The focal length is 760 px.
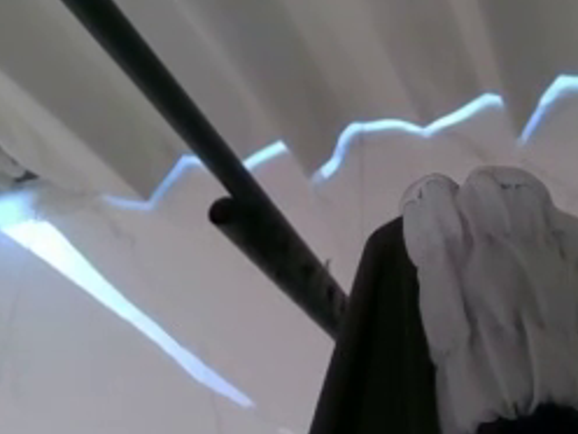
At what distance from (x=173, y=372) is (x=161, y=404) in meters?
0.07

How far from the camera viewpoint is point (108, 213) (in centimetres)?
172.8

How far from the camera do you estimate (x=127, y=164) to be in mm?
1633

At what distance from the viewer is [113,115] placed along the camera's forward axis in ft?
5.10

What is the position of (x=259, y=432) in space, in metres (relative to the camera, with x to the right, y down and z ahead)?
(-0.048, 0.380, 1.323)

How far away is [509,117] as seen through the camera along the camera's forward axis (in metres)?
1.37

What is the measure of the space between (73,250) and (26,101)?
38.2 centimetres

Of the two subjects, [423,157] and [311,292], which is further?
[423,157]

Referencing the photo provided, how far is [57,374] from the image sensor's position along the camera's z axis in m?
1.57

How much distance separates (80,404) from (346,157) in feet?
2.36

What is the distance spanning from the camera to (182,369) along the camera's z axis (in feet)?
4.76

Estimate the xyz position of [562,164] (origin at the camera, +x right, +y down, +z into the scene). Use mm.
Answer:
(496, -95, 1329)

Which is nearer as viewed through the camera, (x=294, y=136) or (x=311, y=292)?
(x=311, y=292)

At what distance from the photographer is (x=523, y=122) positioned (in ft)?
4.54

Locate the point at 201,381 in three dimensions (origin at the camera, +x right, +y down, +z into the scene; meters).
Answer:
(-0.158, 0.308, 1.420)

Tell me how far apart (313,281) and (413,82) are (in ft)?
2.66

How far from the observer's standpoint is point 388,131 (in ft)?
5.01

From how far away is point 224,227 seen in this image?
0.58m

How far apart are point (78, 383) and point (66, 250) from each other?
324 mm

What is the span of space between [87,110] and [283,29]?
0.44 meters
